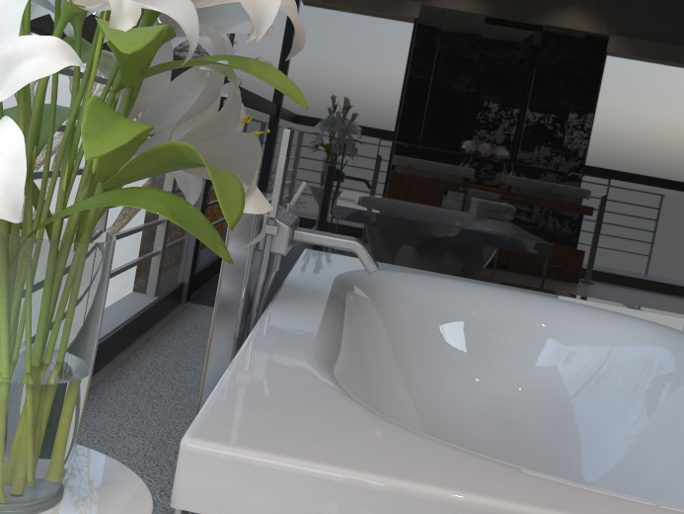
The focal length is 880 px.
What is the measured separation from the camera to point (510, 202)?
4.08 meters

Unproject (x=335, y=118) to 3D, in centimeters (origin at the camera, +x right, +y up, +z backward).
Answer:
(-3, 65, -405)

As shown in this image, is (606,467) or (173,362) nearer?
(606,467)

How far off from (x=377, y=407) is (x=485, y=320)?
1.85ft

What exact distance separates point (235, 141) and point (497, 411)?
2062 millimetres

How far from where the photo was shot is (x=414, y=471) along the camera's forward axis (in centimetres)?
106

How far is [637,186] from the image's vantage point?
4052 millimetres

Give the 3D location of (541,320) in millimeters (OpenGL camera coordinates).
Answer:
(617, -195, -2765)

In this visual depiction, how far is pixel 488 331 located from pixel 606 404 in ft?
1.31

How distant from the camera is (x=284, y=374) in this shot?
4.49 feet

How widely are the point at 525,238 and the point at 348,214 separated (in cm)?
82

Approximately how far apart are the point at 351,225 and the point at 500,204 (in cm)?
70

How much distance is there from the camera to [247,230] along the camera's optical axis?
5.94 feet

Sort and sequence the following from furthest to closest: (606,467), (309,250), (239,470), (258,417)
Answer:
(309,250) > (606,467) > (258,417) > (239,470)

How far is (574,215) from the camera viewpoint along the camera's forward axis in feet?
13.4

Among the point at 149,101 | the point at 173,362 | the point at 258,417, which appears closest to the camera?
the point at 149,101

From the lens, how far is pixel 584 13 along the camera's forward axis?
3.96m

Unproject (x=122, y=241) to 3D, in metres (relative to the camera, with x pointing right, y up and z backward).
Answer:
(-0.93, 0.06, -3.69)

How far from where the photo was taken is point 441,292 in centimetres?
277

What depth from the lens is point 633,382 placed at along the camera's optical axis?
2606 millimetres

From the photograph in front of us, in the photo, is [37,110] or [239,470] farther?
[239,470]

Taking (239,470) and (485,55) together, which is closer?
(239,470)

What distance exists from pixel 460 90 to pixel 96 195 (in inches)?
134
